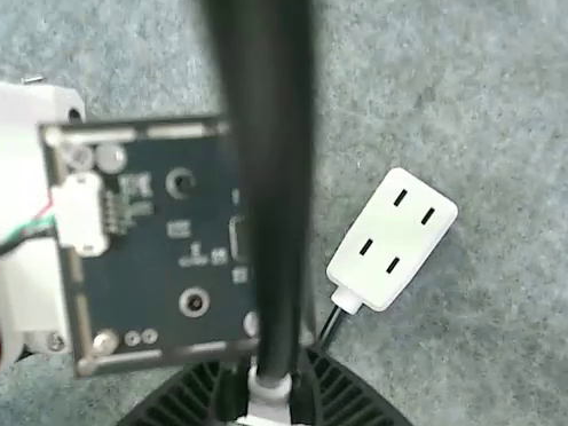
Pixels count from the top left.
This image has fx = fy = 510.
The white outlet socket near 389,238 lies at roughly 19.3 centimeters from the camera.
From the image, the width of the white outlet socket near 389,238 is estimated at 3.0 centimeters.
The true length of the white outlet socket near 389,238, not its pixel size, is 5.6 centimeters.
